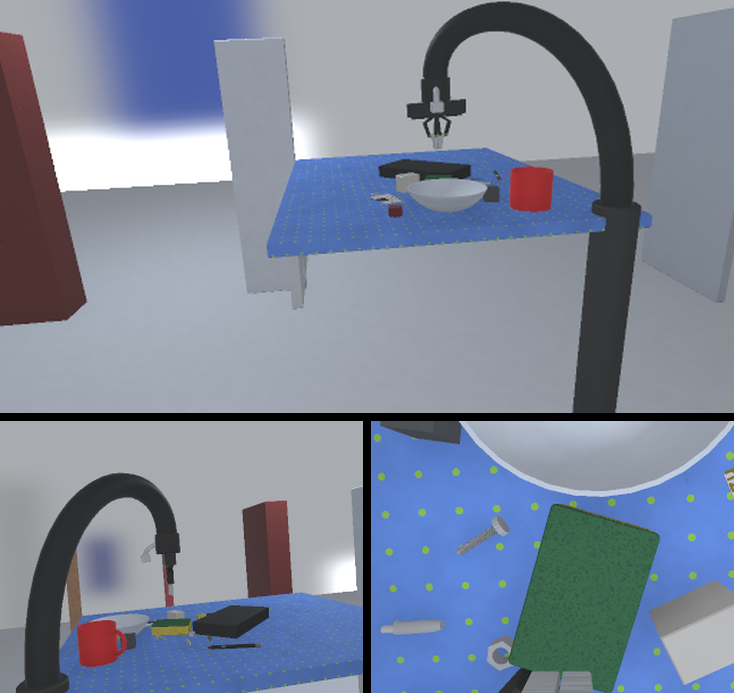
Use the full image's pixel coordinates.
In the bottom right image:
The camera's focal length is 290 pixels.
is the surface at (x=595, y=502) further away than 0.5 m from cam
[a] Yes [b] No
b
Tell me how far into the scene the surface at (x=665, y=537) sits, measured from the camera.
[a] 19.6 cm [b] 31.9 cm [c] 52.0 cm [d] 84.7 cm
a
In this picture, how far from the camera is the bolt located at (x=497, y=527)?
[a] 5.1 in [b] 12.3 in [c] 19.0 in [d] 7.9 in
d
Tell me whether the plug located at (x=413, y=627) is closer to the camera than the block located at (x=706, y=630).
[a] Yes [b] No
b
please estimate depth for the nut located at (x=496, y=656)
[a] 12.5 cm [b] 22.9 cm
b
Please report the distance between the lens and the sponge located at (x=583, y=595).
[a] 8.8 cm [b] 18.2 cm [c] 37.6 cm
b
